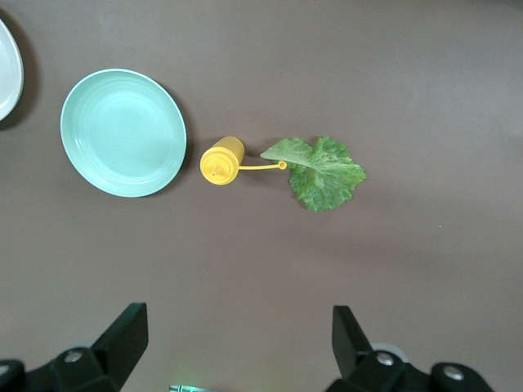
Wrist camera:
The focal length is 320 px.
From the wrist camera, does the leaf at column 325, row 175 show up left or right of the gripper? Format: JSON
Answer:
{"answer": "right"}
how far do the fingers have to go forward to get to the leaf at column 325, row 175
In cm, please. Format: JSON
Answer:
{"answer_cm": 35.7}
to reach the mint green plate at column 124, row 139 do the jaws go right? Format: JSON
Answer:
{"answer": false}
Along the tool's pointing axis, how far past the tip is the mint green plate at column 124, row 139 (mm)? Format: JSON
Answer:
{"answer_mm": 369}
